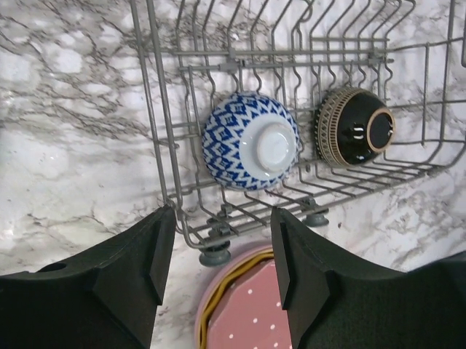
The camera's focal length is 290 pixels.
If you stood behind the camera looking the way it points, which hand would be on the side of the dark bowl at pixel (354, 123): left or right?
right
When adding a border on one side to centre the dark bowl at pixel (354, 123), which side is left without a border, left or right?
left
